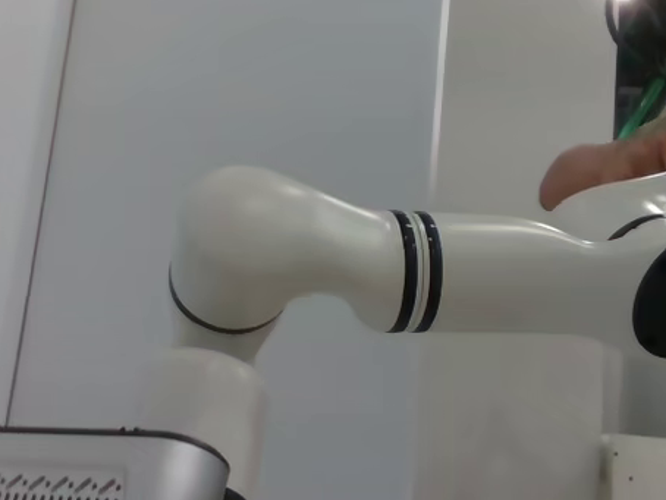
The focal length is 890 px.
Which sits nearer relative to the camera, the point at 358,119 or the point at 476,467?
the point at 358,119

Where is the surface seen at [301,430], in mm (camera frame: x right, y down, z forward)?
(-29, 167, 820)

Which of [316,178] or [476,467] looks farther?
[476,467]

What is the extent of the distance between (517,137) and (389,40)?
108.5 centimetres

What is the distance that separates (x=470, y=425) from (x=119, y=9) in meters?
1.23

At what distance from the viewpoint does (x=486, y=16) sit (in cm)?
201.2

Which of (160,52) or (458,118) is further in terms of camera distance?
(458,118)

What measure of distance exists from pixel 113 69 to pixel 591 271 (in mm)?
639

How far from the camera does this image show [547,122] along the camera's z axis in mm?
1938

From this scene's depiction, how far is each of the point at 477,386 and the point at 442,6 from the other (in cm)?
114.4

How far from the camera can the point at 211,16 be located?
95.0 centimetres

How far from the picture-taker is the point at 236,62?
3.057 feet

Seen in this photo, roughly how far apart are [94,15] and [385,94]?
1.091 ft

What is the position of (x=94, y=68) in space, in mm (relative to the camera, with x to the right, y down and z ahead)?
(-254, -194, 954)

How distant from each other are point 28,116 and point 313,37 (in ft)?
0.97

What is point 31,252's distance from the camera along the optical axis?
35.36 inches

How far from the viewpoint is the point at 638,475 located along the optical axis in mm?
1765

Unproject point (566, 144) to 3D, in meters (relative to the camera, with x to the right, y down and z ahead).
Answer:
(0.493, -0.223, 1.922)

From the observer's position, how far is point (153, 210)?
90.0 centimetres

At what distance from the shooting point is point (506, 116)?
195.6 cm

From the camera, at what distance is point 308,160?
890 mm
